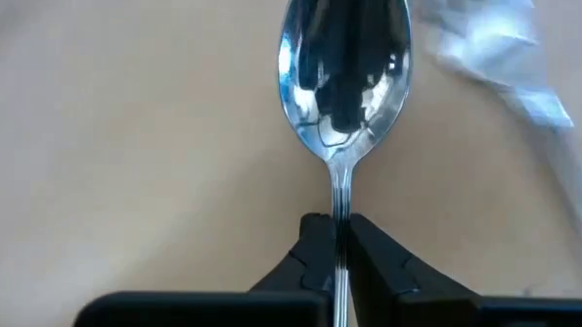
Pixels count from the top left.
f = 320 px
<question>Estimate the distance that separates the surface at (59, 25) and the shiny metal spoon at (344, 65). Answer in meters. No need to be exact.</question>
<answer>That's roughly 0.11 m.</answer>
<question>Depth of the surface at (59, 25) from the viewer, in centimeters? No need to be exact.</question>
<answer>It's 12 cm away.</answer>
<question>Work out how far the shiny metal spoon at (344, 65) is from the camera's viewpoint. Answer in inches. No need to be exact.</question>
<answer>I'd estimate 4 in.</answer>
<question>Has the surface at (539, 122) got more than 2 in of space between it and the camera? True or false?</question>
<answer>true</answer>
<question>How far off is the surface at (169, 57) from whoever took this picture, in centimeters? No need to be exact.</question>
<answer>I'd estimate 12 cm.</answer>
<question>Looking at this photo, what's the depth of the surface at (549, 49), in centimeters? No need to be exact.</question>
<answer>Looks like 10 cm.</answer>
